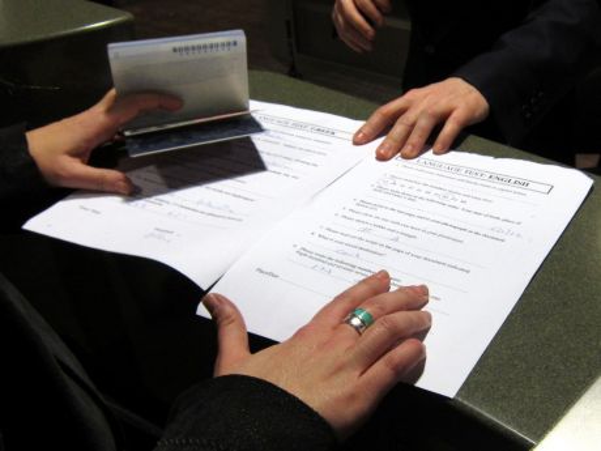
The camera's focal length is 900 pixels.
Input: So which is further, the white paper seen at 414,246 or the passport booklet? Tell me briefly.
Output: The passport booklet sits farther back.
Input: Depth estimate for the point at 8,218, please. (in centimeters) Tell me briefly.
Output: 73.5 centimetres from the camera.
Input: Let me check the distance from the white paper seen at 414,246 to the passport booklet seen at 190,83. (in centimeters) Tell me briefly.
Output: Roughly 24.1 centimetres.
